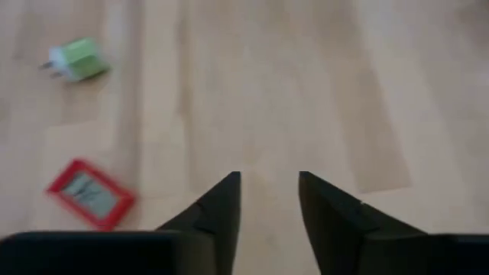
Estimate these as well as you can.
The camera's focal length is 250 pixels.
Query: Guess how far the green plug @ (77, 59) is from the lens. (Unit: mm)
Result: Estimated at 229 millimeters.
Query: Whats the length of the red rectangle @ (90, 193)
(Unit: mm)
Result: Roughly 63 millimeters.
